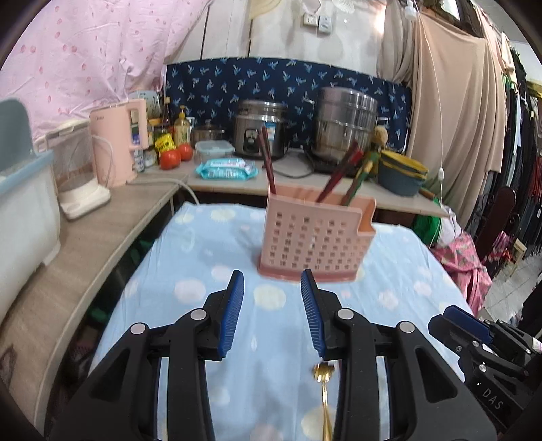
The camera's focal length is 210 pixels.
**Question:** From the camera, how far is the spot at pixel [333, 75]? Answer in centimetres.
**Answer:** around 89.3 cm

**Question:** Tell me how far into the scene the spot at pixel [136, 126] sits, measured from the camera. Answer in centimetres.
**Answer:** around 50.1 cm

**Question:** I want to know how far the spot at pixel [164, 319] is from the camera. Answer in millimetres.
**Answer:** around 236 mm

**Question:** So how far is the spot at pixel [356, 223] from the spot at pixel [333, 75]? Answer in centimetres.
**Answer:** around 101.0 cm

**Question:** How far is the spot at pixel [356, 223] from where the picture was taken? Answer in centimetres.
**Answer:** around 29.1 cm

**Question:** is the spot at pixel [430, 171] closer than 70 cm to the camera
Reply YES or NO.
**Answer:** NO

